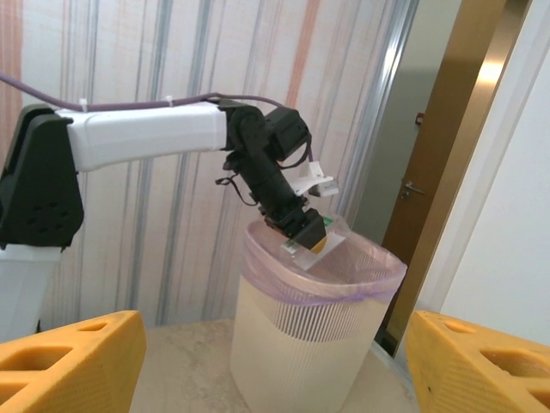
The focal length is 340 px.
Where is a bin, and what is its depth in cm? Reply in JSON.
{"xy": [308, 323], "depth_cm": 49.2}
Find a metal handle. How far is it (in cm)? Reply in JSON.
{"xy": [409, 185], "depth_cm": 211.8}
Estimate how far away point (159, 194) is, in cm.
72.3
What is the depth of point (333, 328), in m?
0.503
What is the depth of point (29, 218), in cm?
31.5
